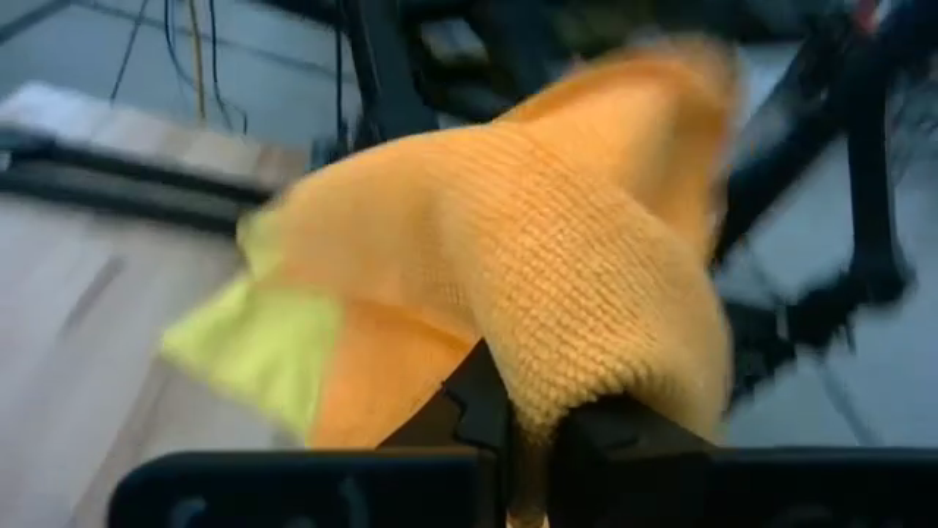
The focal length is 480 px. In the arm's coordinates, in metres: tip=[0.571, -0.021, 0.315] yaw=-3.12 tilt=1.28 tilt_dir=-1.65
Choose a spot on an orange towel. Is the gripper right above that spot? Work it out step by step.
Orange towel: at (550, 373)
Where the gripper would land: (516, 351)
Error right in the image ≈ -0.006 m (as if seen from straight overhead; perspective puts the point's pixel right of the landing spot)
Error up in the image ≈ -0.026 m
Image right, in the arm's axes = (cos(yaw), sin(yaw)) = (cos(-3.12), sin(-3.12)) = (-1.000, -0.022)
Image up, in the arm's axes = (-sin(yaw), cos(yaw)) = (0.022, -1.000)
Move = error right × image right + error up × image up = -0.006 × (-1.000, -0.022) + (-0.026) × (0.022, -1.000) = (0.005, 0.026) m
New position = tip + move = (0.571, -0.021) + (0.005, 0.026) = (0.576, 0.005) m
Length of the move = √(0.005² + 0.026²) = 0.026 m
Lined up (within 0.02 m)? 0.026 ≥ 0.02, so no
